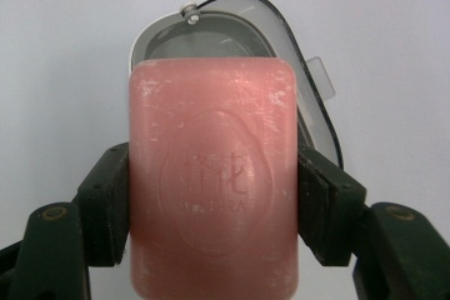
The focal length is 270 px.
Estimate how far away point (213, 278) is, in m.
0.08
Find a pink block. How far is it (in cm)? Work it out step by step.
Pixel: (214, 214)
Opposite edges: (130, 178), (295, 178)
Size in pixels = 295 − 130 = 165 px
Actual size ≈ 5.3 cm
Depth = focal length × actual size ÷ size in pixels = 270 × 5.3 ÷ 165 = 8.7 cm
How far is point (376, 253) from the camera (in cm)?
6.2
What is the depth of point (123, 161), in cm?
8.6
